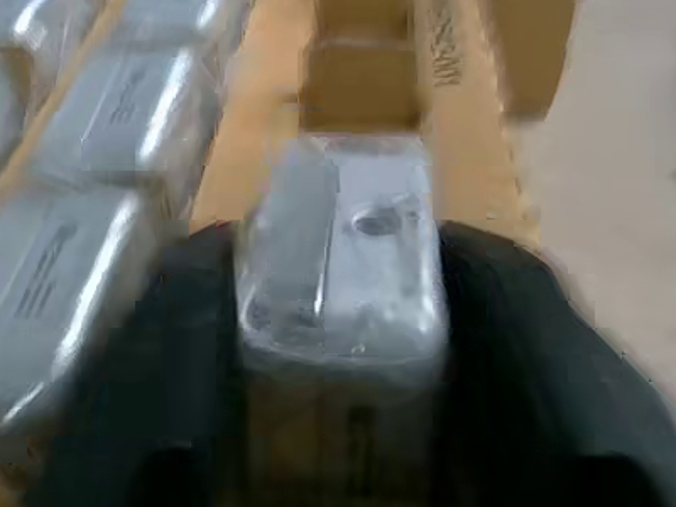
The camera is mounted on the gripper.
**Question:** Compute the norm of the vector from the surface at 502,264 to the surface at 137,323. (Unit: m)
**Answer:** 0.042 m.

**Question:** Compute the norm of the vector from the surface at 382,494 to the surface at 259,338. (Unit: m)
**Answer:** 0.024 m.

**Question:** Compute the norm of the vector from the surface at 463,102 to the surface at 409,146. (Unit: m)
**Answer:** 0.049 m.

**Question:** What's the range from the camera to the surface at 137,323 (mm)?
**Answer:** 69 mm.

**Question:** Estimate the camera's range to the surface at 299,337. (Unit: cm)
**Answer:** 7.0 cm.

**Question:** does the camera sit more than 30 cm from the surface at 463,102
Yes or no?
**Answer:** No.

